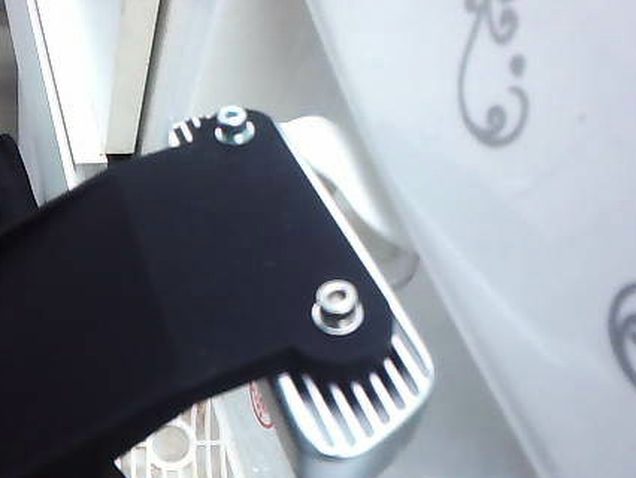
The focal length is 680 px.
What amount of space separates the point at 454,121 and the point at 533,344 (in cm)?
3.5

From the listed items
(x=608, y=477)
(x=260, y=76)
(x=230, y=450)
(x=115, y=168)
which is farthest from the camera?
(x=230, y=450)

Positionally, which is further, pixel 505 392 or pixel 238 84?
pixel 238 84

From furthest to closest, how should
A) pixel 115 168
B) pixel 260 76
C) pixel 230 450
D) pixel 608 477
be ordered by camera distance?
pixel 230 450 > pixel 260 76 > pixel 115 168 > pixel 608 477

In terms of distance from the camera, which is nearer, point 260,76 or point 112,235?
point 112,235

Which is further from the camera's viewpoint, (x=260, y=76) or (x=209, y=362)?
(x=260, y=76)

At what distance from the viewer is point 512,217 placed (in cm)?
9.6

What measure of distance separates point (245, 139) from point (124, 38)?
0.285 m

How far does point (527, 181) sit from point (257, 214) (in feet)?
0.126

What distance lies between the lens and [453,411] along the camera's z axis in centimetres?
17.5

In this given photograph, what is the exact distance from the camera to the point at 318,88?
0.145 metres

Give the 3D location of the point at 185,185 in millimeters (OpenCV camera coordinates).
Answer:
(-21, -8, 107)

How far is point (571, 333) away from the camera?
88mm

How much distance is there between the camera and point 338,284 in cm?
9.3

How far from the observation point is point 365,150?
12.8 cm

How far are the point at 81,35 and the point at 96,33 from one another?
1.73 inches

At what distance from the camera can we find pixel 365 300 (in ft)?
0.306

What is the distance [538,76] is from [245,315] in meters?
0.049

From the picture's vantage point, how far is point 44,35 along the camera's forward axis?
0.487 metres

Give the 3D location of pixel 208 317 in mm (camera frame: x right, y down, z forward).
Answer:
(-15, 11, 92)

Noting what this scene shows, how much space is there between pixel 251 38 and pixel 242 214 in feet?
0.299

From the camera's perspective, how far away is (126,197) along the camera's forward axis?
0.345ft

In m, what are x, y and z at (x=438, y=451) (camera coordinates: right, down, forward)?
(0.032, 0.058, 0.183)
